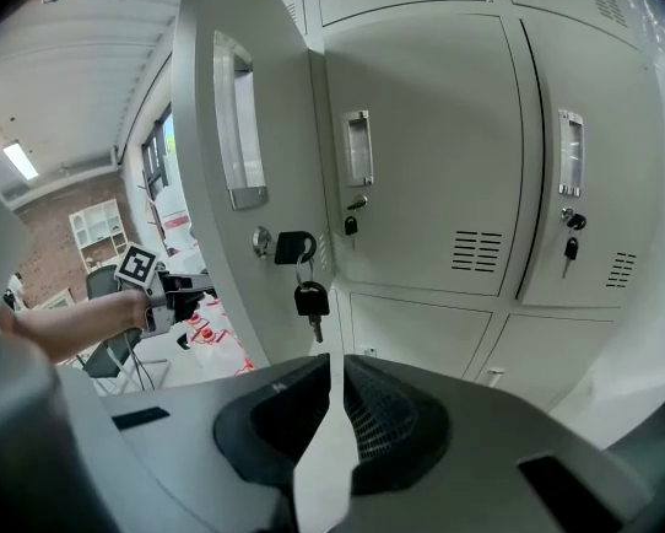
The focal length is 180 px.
pixel column 333, row 287 depth value: 381 mm.
larger camera distance pixel column 400, row 172 or pixel column 361, row 361: Pixel column 400, row 172.
Euclidean pixel column 261, row 323–pixel column 333, row 287: 269 mm.
